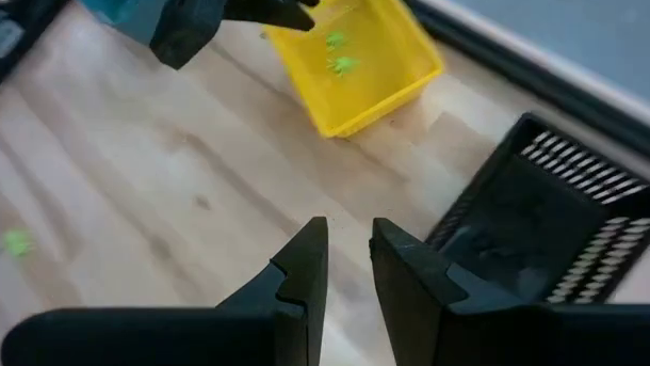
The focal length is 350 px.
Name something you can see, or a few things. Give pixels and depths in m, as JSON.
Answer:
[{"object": "black bin", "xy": [539, 223], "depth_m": 0.286}]

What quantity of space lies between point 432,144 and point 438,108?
36 mm

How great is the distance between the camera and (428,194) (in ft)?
1.03

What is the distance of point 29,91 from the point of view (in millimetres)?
462

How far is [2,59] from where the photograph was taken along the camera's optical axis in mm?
466

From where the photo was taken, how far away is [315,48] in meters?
0.36

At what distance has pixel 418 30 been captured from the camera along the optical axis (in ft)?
0.93

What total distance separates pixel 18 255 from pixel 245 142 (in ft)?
1.04

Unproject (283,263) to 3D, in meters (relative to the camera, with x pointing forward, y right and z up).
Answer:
(0.075, -0.009, -0.017)

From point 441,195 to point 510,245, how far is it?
0.07 metres

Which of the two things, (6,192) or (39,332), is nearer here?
(39,332)

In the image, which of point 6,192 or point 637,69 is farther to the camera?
point 6,192

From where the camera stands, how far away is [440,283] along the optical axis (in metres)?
0.07

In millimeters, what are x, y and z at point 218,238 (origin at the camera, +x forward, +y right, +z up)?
(356, -109, -57)

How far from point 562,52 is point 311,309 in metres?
0.38

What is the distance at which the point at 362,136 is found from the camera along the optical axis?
33.9cm

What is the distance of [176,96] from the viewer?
0.40 meters
